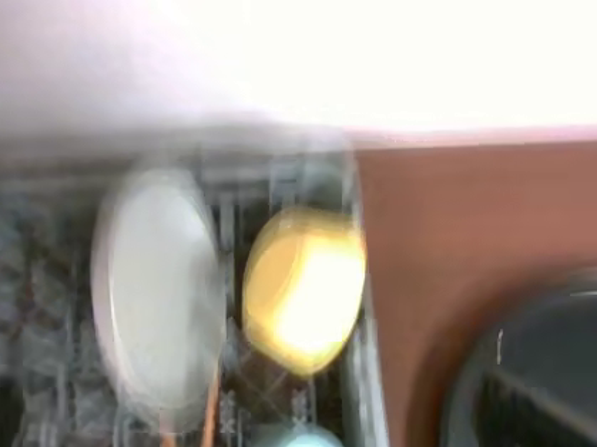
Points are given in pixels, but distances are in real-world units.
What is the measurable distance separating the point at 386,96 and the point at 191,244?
241 mm

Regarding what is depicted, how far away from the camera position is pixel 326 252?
14.13 inches

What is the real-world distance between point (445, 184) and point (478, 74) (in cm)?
12.7

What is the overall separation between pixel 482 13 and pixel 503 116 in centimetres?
15.2

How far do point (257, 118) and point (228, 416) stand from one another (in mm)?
296

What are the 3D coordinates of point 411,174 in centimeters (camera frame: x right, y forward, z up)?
(12.6, 54.3, 5.5)

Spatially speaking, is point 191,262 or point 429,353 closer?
point 191,262

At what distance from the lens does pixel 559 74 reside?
0.465m

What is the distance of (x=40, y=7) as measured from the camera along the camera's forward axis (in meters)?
0.351

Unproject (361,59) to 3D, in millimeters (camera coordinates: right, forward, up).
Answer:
(55, 426, 148)

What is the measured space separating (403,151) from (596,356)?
0.913 ft

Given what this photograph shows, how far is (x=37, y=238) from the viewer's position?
437 mm

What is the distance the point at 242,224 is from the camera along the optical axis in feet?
1.513

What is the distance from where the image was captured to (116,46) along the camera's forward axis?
1.281 ft

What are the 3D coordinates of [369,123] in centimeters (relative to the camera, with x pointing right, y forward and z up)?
(7.5, 51.0, 10.8)

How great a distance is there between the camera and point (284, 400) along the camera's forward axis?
414 millimetres

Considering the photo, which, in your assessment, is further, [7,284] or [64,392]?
[7,284]

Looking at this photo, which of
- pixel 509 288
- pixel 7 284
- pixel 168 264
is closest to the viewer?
pixel 168 264

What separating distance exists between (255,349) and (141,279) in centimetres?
14.5

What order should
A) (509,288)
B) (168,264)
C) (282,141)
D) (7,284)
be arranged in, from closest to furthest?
(168,264) < (7,284) < (509,288) < (282,141)

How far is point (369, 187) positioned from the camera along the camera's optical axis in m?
0.533

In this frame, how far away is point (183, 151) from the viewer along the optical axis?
0.529 metres
